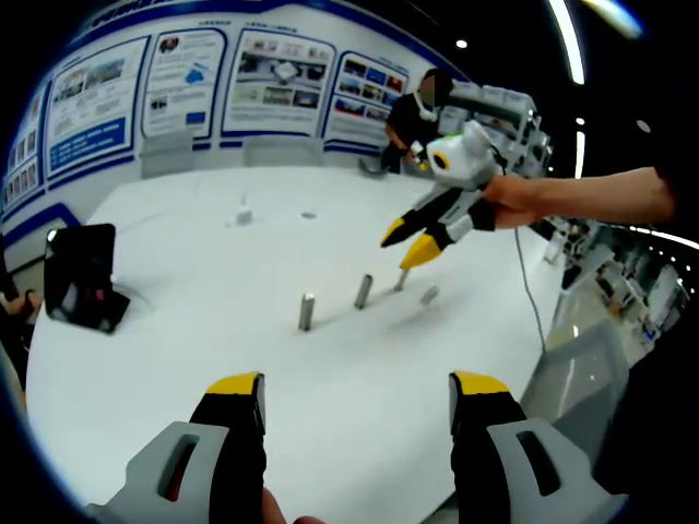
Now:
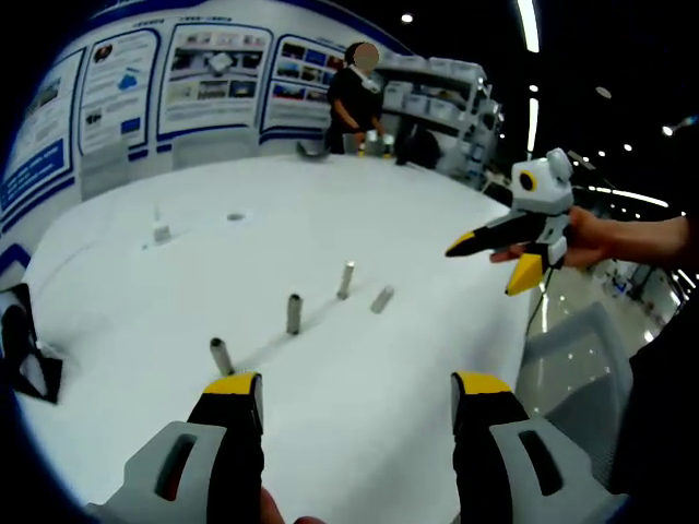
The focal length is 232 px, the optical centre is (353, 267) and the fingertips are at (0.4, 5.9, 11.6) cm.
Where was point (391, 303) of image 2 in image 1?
[436, 300]
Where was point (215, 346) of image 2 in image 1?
[305, 302]
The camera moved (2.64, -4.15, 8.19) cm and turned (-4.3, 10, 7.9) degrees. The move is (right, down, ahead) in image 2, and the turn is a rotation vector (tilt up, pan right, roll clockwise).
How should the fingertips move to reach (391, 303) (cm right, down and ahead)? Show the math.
In image 1: (436, 300)
Lens distortion: small
With the camera's turn undone = (436, 300) rotated by (4.3, -10, -7.9) degrees = (395, 273)
Shift in y = 273 - 303 = -30 px
Pixels from centre = 273 - 267 = 6 px
Depth = (focal length · move down - pixels from centre · move ahead) / shift = (232 · (-4.15) - 6 · 8.19) / (-30) = (-962.8 - 49.14) / (-30) = -1011.94 / (-30) = 33.7 cm
Right of the camera ≈ 5.7 cm
Down from the camera ≈ 5.4 cm
From the fingertips = (right, down, depth) - fingertips = (5.7, 5.4, 33.7) - (0.4, 5.9, 11.6) = (5.3, -0.5, 22.1) cm
Between the fingers? no
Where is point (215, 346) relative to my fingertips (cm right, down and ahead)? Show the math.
In image 1: (305, 302)
Lens distortion: too large to triangulate
Depth by eye ≈ 16.3 cm
Right of the camera ≈ -11.6 cm
Down from the camera ≈ 6.7 cm
From the fingertips = (right, down, depth) - fingertips = (-11.6, 6.7, 16.3) - (0.4, 5.9, 11.6) = (-12.0, 0.8, 4.7) cm
Between the fingers? no
